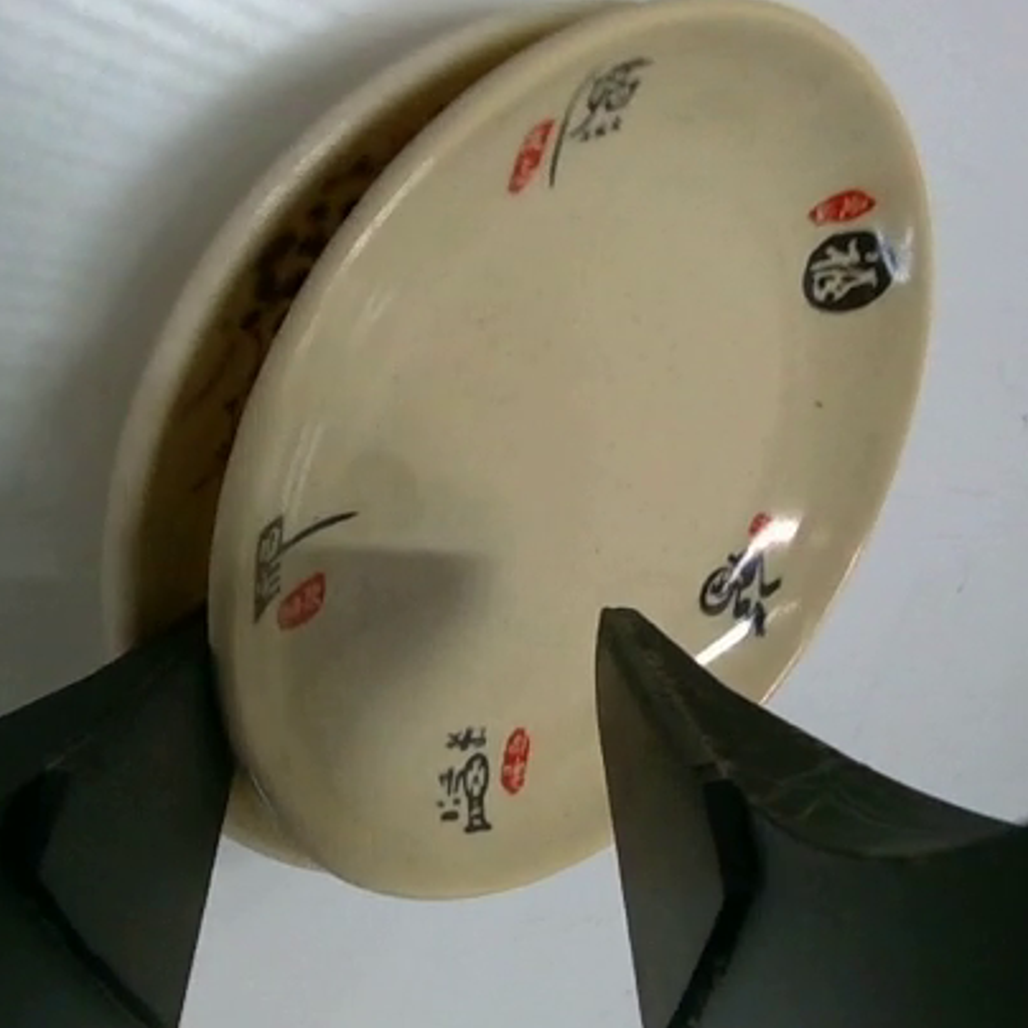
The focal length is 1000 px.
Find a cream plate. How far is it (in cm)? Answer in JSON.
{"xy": [601, 354], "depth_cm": 16.4}
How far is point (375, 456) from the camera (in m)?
0.142
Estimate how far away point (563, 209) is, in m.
0.142
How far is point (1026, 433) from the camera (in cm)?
30.9
